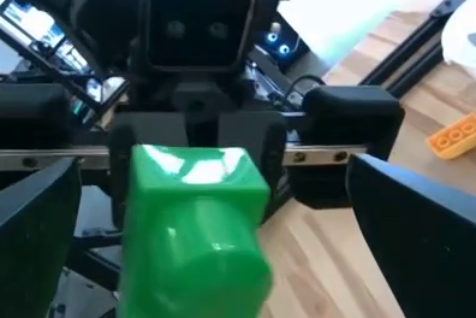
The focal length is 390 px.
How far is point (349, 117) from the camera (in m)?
0.173
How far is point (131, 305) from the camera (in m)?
0.100
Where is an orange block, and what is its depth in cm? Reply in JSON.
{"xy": [464, 135], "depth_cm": 48.3}
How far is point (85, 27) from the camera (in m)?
0.220
